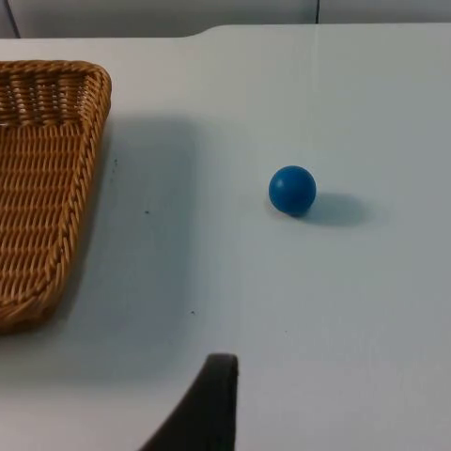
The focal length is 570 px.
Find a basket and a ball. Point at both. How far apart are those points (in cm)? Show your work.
Basket: pixel (84, 188), depth: about 48.1 cm
Ball: pixel (291, 191), depth: about 49.3 cm
Offset across the image: about 17.4 cm
Depth offset = 49.3 - 48.1 = 1.2 cm
Straight-line distance = sqrt(offset across the image^2 + depth offset^2) = sqrt(17.4^2 + 1.2^2) = 17.4 cm
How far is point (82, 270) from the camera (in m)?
0.479
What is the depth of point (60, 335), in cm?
43.8
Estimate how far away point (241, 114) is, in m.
0.616
